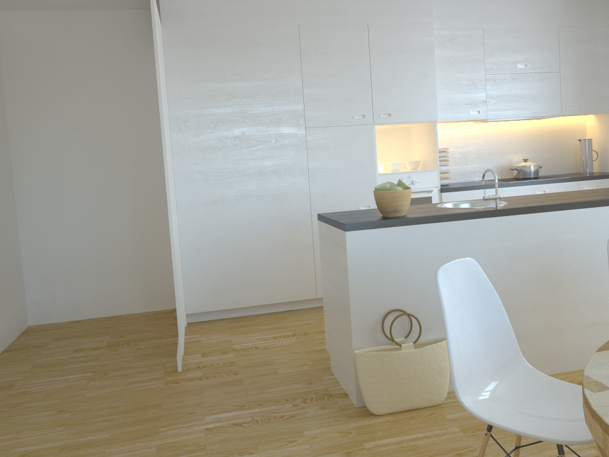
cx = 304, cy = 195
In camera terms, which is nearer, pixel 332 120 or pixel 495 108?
pixel 332 120

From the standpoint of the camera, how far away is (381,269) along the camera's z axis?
269cm

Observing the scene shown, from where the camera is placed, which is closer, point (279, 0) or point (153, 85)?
point (279, 0)

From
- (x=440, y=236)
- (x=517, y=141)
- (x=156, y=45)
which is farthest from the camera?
(x=517, y=141)

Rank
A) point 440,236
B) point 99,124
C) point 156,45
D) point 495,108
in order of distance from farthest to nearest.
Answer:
point 495,108
point 99,124
point 156,45
point 440,236

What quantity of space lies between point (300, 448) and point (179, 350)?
53.5 inches

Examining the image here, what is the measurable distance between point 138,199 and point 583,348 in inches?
143

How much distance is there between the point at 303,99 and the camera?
440cm

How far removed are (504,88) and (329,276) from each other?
9.88ft

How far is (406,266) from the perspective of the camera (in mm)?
2722

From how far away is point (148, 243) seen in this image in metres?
4.78

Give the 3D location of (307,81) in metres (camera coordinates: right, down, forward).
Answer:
(0.02, -0.95, 4.39)

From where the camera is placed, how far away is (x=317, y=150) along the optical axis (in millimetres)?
4436

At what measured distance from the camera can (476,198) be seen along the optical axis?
4767mm

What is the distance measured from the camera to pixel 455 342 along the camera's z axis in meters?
1.71

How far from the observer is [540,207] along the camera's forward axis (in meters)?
2.87

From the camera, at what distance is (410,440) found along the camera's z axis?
236 cm

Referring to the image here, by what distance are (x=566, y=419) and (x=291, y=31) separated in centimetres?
353

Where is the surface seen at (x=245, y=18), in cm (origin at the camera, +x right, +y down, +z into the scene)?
(-47, -143, 426)

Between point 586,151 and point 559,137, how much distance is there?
0.31 m

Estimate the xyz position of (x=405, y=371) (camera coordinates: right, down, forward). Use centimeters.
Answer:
(50, 87, 259)

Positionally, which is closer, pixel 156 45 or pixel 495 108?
pixel 156 45

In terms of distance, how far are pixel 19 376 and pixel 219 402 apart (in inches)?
59.6
